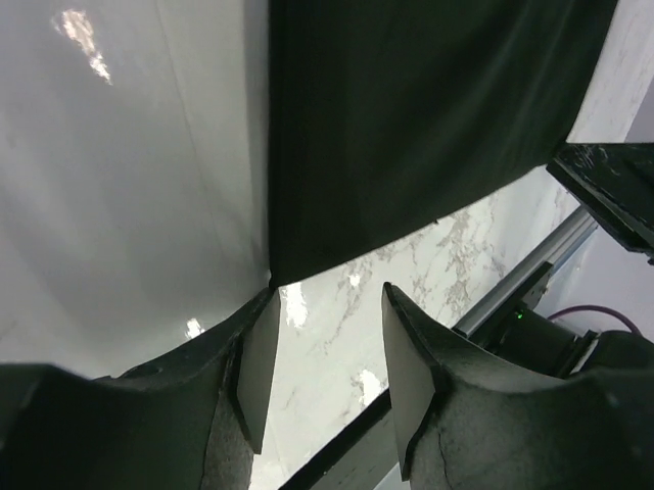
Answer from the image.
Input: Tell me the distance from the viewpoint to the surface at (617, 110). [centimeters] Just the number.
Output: 39.3
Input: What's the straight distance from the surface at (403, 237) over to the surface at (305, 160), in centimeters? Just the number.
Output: 8.9
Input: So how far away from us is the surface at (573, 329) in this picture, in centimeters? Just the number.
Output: 49.0
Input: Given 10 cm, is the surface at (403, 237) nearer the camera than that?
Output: no
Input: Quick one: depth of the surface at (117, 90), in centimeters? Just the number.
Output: 8.6
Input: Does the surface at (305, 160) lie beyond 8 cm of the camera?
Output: yes
